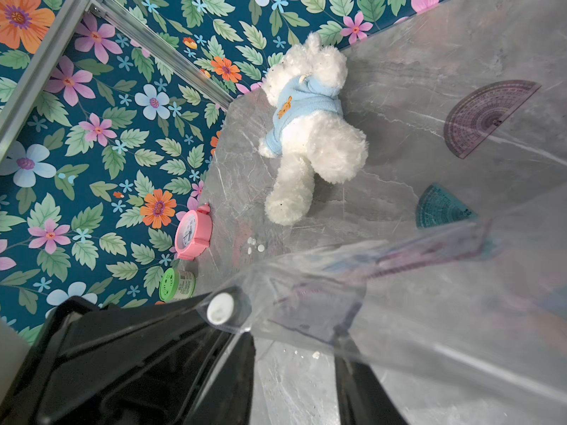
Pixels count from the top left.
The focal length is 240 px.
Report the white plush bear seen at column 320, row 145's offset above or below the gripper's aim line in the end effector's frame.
up: 2.4cm
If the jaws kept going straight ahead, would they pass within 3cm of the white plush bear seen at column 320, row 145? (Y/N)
N
